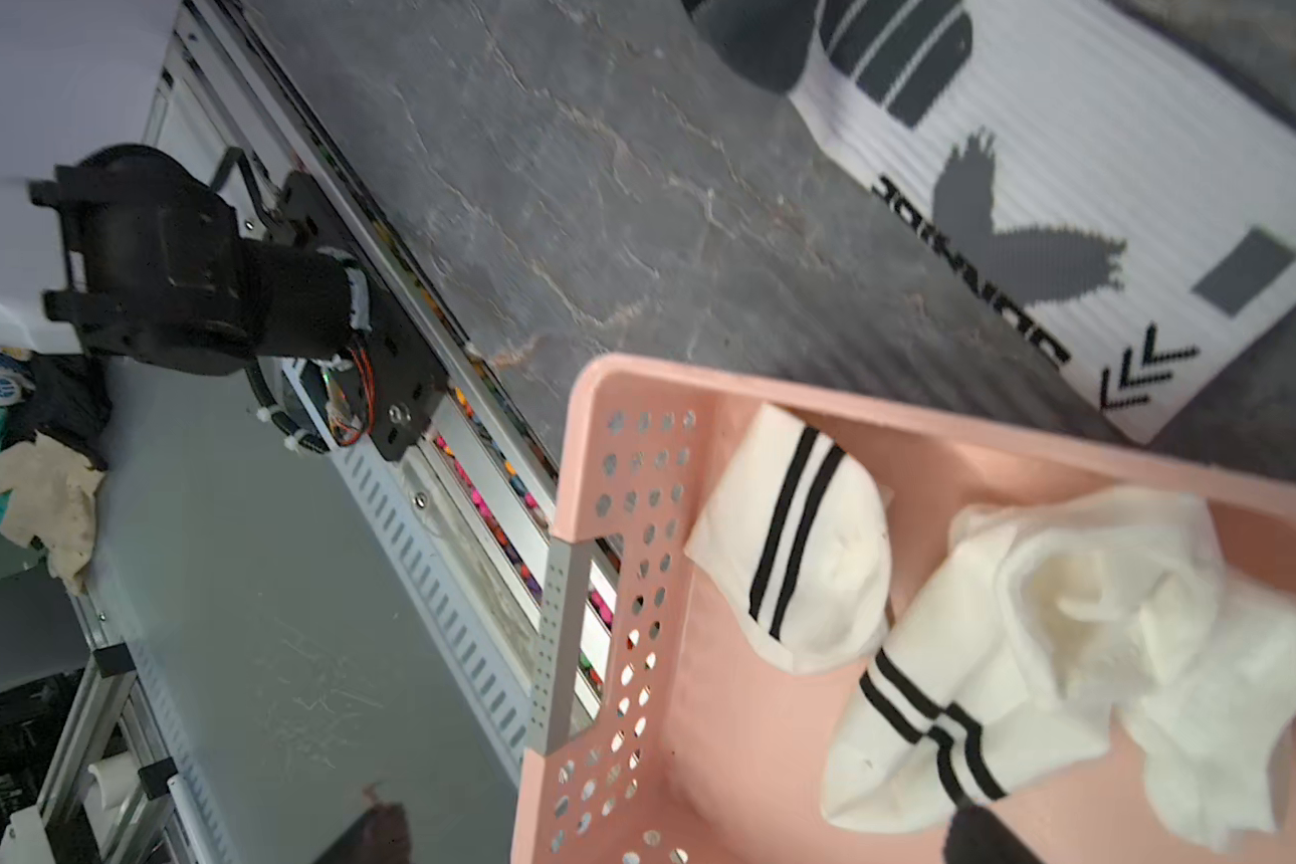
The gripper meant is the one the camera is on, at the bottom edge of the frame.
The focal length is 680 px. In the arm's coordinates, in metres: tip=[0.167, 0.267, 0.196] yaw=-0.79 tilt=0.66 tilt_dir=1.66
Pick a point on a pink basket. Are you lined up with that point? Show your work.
Pink basket: at (587, 467)
Spot straight below the gripper: (913, 599)
Gap right in the image ≈ -0.100 m
Gap up in the image ≈ 0.041 m
Image right, in the arm's axes = (cos(yaw), sin(yaw)) = (cos(-0.79), sin(-0.79)) = (0.704, -0.710)
Image up, in the arm's axes = (-sin(yaw), cos(yaw)) = (0.710, 0.704)
Move = gap right · image right + gap up · image up = -0.100 · (0.704, -0.710) + 0.041 · (0.710, 0.704) = (-0.041, 0.100) m
Target = tip + move = (0.167, 0.267) + (-0.041, 0.100) = (0.126, 0.367) m
Length of the move = √((-0.041)² + 0.100²) = 0.108 m
Lined up (within 0.02 m)? 0.108 ≥ 0.02, so no
